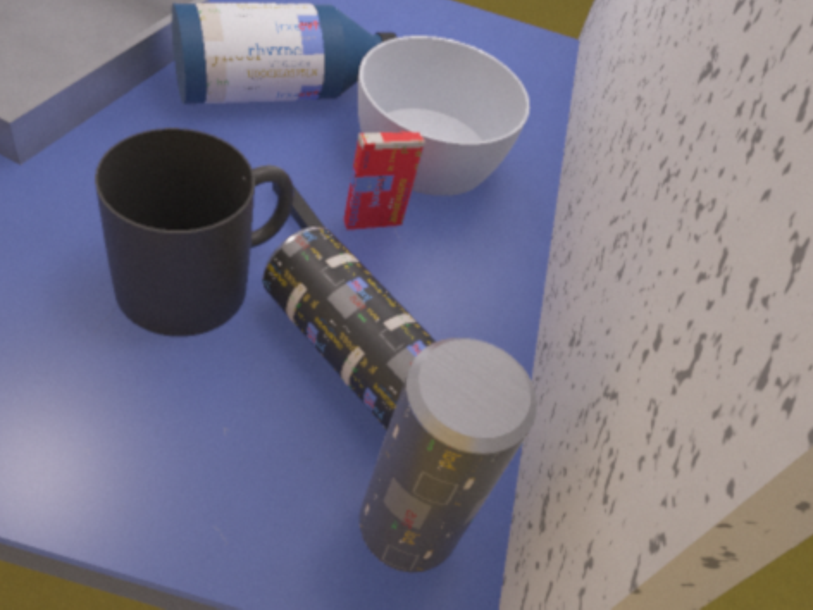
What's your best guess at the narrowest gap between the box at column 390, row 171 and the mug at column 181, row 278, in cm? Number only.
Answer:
4.5
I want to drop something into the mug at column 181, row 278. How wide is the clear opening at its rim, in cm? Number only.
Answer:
7.7
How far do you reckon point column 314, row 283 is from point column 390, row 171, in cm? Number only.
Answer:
10.6
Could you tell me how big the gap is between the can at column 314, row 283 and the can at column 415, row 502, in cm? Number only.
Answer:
1.0
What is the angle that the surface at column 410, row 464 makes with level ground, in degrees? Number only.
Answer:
90
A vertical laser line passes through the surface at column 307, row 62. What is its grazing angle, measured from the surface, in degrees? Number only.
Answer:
23
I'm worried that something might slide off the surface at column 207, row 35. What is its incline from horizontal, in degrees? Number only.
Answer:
34
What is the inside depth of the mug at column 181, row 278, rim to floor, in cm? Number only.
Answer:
8.6
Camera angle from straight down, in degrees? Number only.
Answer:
40
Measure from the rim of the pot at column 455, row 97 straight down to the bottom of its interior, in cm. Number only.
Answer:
5.8
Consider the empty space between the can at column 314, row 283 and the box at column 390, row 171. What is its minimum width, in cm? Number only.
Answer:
4.1
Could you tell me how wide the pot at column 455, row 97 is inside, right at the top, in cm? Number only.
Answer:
12.1
